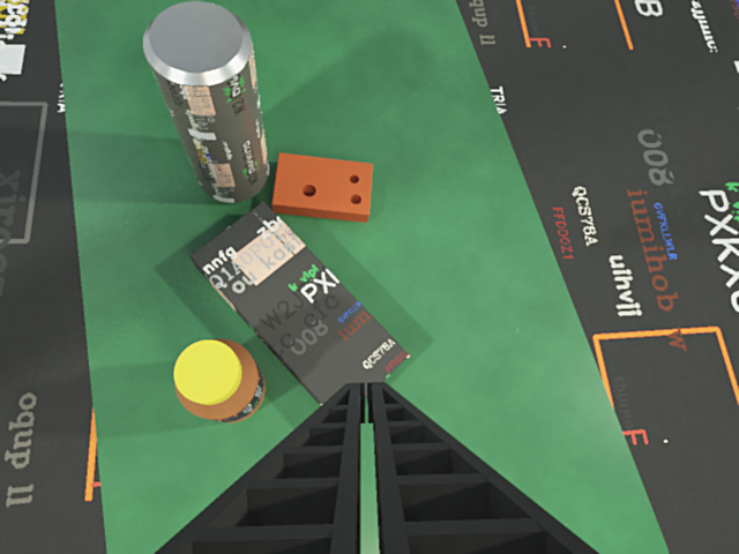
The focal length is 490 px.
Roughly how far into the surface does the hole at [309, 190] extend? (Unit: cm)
1 cm
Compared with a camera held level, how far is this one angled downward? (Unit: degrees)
70°
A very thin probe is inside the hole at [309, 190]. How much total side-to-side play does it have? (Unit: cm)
1 cm
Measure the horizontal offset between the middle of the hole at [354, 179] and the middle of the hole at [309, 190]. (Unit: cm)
3 cm
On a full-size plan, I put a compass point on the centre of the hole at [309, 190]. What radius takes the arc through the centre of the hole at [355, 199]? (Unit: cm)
3 cm
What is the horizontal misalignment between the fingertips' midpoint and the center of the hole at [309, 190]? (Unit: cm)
16 cm
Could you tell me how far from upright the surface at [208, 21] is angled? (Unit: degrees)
90°
